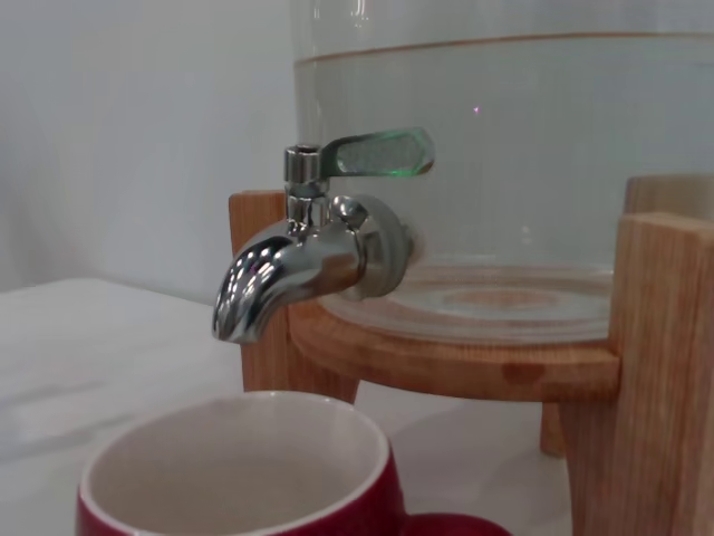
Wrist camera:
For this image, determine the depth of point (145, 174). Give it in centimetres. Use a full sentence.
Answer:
From the viewpoint of this photo, point (145, 174) is 64.7 cm away.
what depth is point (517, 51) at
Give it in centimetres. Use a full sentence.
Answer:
In this image, the depth of point (517, 51) is roughly 19.1 cm.
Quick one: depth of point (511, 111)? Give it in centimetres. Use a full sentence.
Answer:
The camera sees point (511, 111) at a depth of 19.6 cm.
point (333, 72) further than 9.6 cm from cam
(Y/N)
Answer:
Y
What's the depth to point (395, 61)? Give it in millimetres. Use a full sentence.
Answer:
Point (395, 61) is at a depth of 202 mm.
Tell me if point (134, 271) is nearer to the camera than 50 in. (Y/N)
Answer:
Y
